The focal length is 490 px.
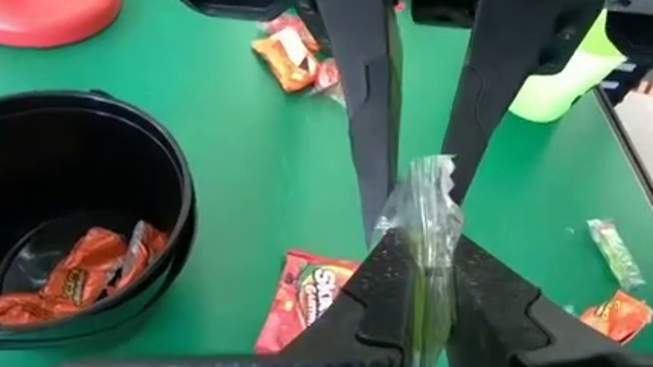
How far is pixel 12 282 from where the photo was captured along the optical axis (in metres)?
0.36

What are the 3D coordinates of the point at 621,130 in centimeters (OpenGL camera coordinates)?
(37.0, 6.7, -57.8)

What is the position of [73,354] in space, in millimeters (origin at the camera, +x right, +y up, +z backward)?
(-162, -110, -342)

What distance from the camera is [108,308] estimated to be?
255 millimetres

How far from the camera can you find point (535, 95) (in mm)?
519

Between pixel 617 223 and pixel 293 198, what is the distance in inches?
13.37

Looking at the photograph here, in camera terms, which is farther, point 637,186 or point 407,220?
point 637,186

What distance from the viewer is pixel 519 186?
1.613 feet

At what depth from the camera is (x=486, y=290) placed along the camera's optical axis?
7.4 centimetres

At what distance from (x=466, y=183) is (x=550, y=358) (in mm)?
74

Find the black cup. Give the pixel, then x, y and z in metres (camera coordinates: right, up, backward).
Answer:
(70,274), at (-0.166, -0.060, -0.345)

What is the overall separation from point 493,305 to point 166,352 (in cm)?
32.8

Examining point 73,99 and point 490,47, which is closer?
point 490,47

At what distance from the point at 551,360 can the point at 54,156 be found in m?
0.36

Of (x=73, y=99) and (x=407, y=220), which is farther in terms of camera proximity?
(x=73, y=99)

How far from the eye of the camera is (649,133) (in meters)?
1.88

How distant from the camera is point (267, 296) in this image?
1.266ft

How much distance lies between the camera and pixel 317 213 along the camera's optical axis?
43.3 centimetres
